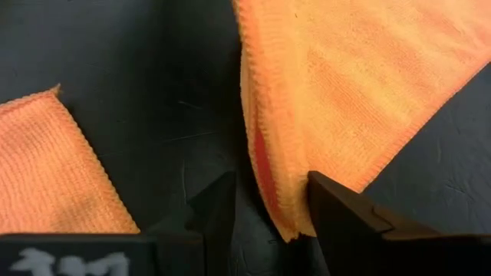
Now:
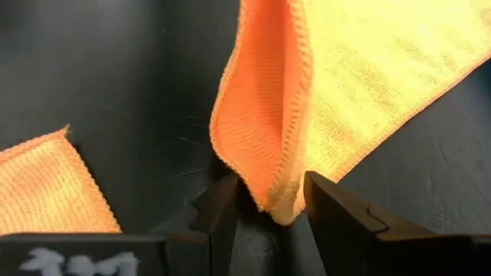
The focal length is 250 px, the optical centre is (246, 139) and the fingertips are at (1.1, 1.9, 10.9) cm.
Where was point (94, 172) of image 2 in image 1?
[88, 133]
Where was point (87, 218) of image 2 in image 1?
[81, 179]
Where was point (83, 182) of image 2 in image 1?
[76, 144]
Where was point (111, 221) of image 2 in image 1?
[106, 183]
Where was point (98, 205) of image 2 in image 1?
[92, 167]
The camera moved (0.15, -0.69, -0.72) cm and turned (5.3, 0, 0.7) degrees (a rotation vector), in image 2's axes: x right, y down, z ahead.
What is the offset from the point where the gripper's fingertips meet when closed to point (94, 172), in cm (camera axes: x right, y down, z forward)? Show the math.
In image 1: (88, 133)
Lens distortion: small
Without the rotation = (88, 133) rotated by (-5.3, 0, -0.7) degrees = (88, 158)
Shift in y = 158 - 172 = -14 px
Pixels from centre = 158 - 139 = 19 px
Depth = (focal length · move down - pixels from centre · move ahead) / shift = (250 · (-0.69) - 19 · (-0.72)) / (-14) = (-172.5 - (-13.68)) / (-14) = -158.82 / (-14) = 11.3 cm
Right of the camera = (x - centre x) · depth / focal length = (94 - 246) · 11.3 / 250 = -6.9 cm
Down from the camera = (y - centre y) · depth / focal length = (172 - 139) · 11.3 / 250 = 1.5 cm
From the fingertips = (right, down, depth) - fingertips = (-6.9, 1.5, 11.3) - (1.1, 1.9, 10.9) = (-8.0, -0.4, 0.4) cm
Would closing now pinch that exact spot? no
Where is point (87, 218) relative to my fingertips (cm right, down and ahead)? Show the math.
In image 1: (81, 179)
Lens distortion: small
Without the rotation = (81, 179) rotated by (-5.3, 0, -0.7) degrees = (78, 205)
Shift in y = 205 - 218 = -13 px
Pixels from centre = 205 - 139 = 66 px
Depth = (focal length · move down - pixels from centre · move ahead) / shift = (250 · (-0.69) - 66 · (-0.72)) / (-13) = (-172.5 - (-47.52)) / (-13) = -124.98 / (-13) = 9.6 cm
Right of the camera = (x - centre x) · depth / focal length = (87 - 246) · 9.6 / 250 = -6.1 cm
Down from the camera = (y - centre y) · depth / focal length = (218 - 139) · 9.6 / 250 = 3.0 cm
From the fingertips = (right, down, depth) - fingertips = (-6.1, 3.0, 9.6) - (1.1, 1.9, 10.9) = (-7.2, 1.1, -1.3) cm
Would closing now pinch that exact spot? no
